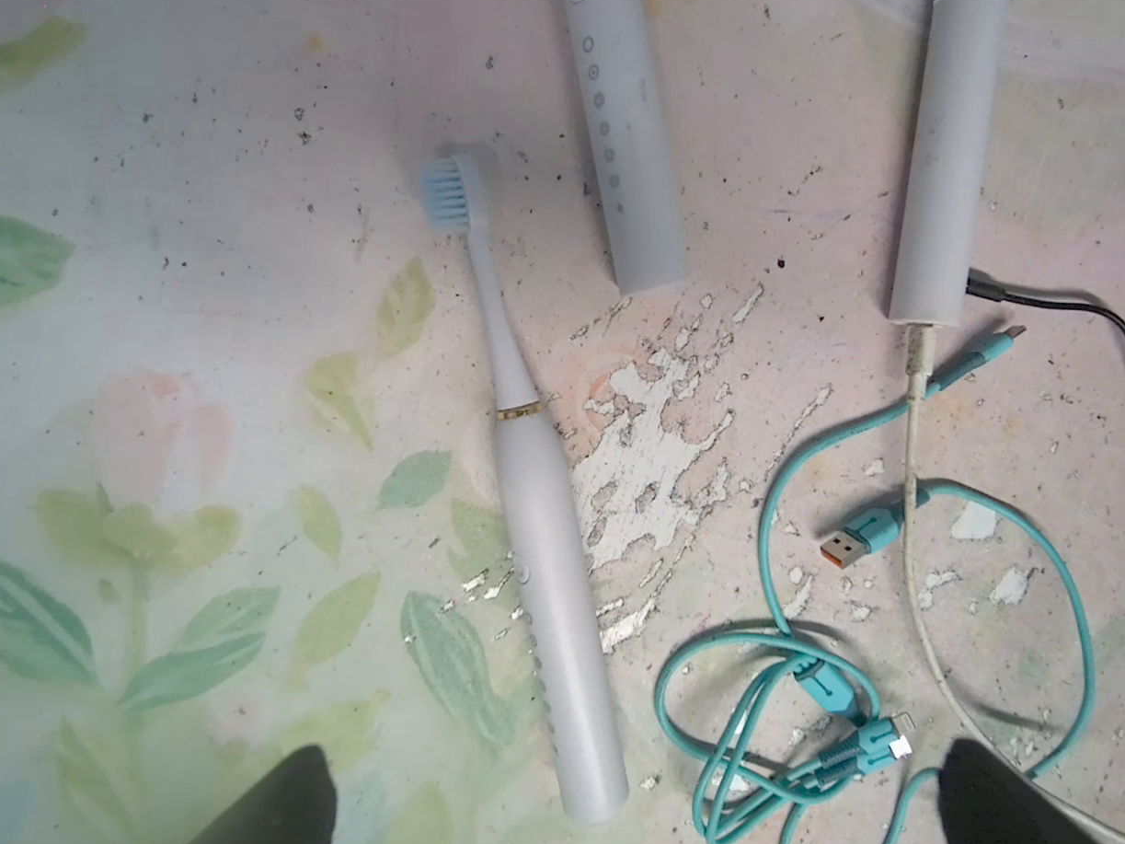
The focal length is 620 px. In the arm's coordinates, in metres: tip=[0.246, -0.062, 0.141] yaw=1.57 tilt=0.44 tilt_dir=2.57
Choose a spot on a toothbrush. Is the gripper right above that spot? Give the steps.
Toothbrush: pixel (545, 574)
Spot straight below the gripper: (552, 532)
Offset right in the image ≈ -0.003 m
Offset up in the image ≈ -0.013 m
Image right, in the arm's axes = (cos(yaw), sin(yaw)) = (cos(1.57), sin(1.57)) = (0.001, 1.000)
Image up, in the arm's axes = (-sin(yaw), cos(yaw)) = (-1.000, 0.001)
Move = offset right * image right + offset up * image up = -0.003 * (0.001, 1.000) + (-0.013) * (-1.000, 0.001) = (0.013, -0.003) m
Goal = tip + move = (0.246, -0.062) + (0.013, -0.003) = (0.259, -0.065) m
Length of the move = sqrt(0.013^2 + (-0.003)^2) = 0.013 m
Lined up (within 0.02 m)? 0.013 < 0.02, so yes
